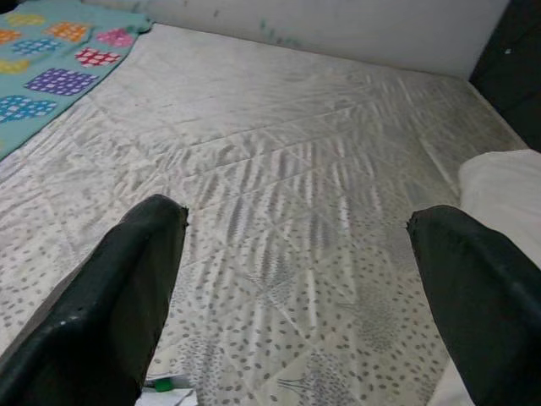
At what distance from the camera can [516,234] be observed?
1.663 ft

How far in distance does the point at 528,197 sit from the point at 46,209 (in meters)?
0.805

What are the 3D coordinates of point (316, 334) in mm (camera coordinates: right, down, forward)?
(67, 183, 473)

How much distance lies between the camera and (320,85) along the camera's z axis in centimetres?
112.7

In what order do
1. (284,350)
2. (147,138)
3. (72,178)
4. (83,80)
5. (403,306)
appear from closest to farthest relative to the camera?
1. (284,350)
2. (403,306)
3. (72,178)
4. (147,138)
5. (83,80)

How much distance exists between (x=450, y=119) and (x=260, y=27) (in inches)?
30.94

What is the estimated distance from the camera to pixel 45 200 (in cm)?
59.4

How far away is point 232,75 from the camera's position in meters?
1.085

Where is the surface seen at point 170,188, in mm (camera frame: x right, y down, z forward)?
(-184, -24, 653)

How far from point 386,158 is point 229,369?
2.049 ft

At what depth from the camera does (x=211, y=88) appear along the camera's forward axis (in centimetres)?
99.3

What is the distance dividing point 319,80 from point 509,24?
0.678 metres

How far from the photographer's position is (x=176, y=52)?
116.5 centimetres

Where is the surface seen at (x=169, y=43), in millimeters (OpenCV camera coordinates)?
(-346, -554, 1215)

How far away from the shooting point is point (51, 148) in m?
0.698

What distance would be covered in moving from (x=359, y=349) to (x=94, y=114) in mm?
753

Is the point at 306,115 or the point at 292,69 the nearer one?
the point at 306,115

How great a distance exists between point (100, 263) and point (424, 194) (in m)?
0.792

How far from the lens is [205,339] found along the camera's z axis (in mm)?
447

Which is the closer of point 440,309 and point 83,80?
point 440,309

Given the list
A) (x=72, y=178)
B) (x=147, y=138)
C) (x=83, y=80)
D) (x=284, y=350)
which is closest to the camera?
(x=284, y=350)

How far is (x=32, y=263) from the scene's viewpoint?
1.637ft
